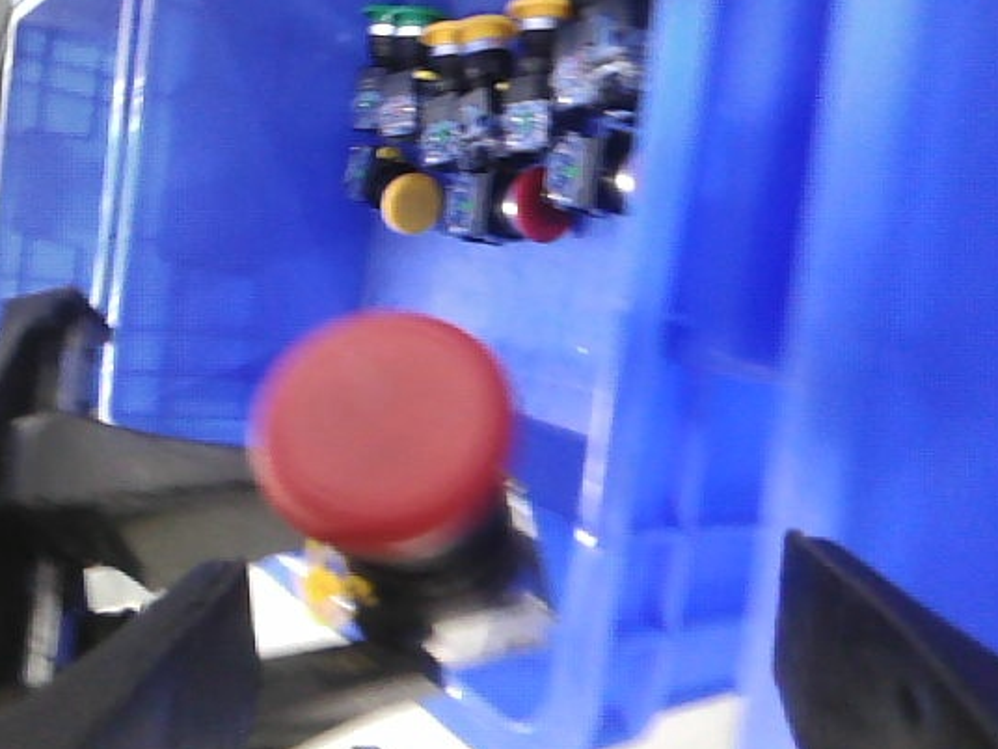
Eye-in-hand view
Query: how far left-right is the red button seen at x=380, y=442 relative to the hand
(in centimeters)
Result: Left 1.8 cm
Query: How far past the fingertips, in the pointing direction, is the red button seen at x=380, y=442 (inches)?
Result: 0.7 in
